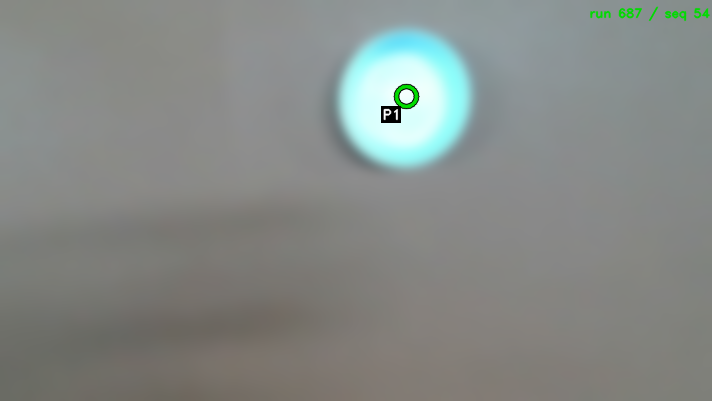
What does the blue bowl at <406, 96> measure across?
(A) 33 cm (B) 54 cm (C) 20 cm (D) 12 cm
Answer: (D)
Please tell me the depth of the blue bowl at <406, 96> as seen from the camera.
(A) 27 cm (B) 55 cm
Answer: (B)
